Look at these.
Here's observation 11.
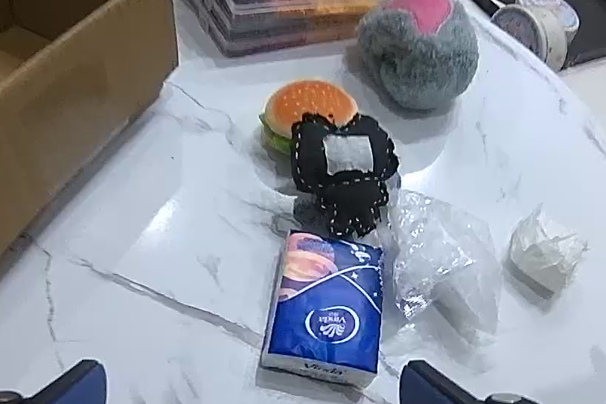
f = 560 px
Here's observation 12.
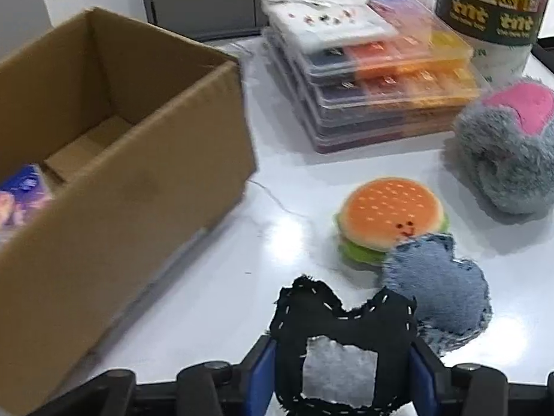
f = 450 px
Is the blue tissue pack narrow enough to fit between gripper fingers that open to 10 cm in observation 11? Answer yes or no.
yes
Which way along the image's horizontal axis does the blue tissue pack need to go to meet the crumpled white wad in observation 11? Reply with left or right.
right
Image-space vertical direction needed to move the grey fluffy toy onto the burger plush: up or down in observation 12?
down
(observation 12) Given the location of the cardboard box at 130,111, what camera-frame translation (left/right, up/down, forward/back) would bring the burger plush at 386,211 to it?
left: 18.2 cm, up: 8.1 cm, forward: 5.9 cm
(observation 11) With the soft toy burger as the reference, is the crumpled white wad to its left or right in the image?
right
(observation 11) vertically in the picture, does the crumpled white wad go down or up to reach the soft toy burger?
up
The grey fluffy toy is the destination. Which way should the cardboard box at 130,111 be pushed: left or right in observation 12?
right
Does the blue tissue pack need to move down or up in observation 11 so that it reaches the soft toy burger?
up
